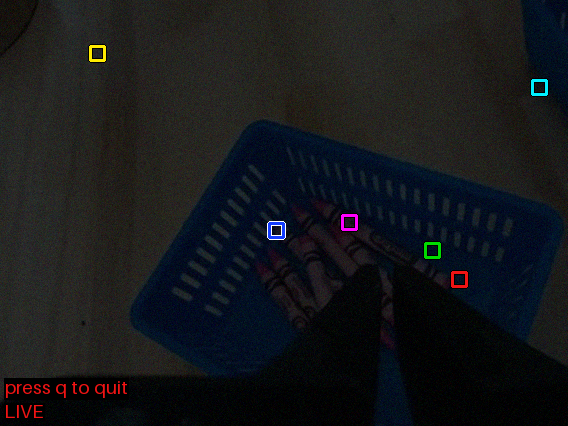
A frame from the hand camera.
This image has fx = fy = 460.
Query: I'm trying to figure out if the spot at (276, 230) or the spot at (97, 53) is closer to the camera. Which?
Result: spot at (276, 230)
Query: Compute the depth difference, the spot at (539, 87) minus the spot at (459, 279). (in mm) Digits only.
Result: 34
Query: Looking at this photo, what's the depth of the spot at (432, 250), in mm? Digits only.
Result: 227
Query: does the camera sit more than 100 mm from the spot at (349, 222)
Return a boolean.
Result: True
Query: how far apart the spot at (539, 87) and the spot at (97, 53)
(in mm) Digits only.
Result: 343
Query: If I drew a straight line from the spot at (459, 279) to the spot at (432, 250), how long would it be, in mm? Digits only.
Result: 20
